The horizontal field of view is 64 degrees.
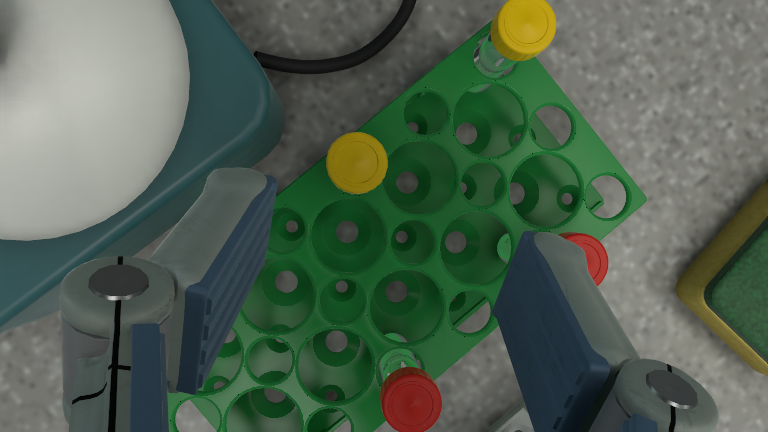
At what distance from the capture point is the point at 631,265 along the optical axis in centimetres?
29.7

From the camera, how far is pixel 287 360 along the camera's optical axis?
11.10 inches

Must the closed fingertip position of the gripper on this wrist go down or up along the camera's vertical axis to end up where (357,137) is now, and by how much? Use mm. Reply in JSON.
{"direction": "up", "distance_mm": 37}

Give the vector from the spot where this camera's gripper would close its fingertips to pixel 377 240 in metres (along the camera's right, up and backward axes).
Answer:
(-0.004, 0.000, -0.158)

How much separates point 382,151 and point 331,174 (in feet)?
0.059

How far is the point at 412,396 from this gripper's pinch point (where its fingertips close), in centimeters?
8.9

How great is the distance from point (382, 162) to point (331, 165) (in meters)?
0.016

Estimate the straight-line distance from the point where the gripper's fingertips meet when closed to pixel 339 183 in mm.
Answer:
78

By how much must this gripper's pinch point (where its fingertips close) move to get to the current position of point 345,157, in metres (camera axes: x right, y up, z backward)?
(-0.014, 0.030, -0.073)

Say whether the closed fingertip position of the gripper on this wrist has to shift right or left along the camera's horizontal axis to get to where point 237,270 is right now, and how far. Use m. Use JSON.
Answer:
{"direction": "left", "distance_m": 0.027}

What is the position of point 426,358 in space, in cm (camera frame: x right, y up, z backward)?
(1.7, -5.6, -24.4)

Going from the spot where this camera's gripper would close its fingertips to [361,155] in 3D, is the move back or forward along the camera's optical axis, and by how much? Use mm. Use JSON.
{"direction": "forward", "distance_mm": 73}

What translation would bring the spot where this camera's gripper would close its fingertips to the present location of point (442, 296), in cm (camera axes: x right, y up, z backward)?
(2.2, -2.0, -11.9)

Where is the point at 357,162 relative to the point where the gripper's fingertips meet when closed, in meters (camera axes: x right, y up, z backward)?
(-0.010, 0.029, -0.073)

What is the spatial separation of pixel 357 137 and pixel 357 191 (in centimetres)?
1.7

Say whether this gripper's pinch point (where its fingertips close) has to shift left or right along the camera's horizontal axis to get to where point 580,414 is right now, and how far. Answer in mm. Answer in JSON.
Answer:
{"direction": "right", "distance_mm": 31}

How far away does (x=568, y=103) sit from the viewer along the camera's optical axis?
0.811 feet

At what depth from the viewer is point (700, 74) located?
29.9 cm

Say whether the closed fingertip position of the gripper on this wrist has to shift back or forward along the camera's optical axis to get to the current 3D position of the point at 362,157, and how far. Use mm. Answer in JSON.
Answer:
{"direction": "forward", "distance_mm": 73}

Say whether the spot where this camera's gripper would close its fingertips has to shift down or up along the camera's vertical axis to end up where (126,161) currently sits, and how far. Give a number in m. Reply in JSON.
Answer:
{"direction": "up", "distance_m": 0.029}
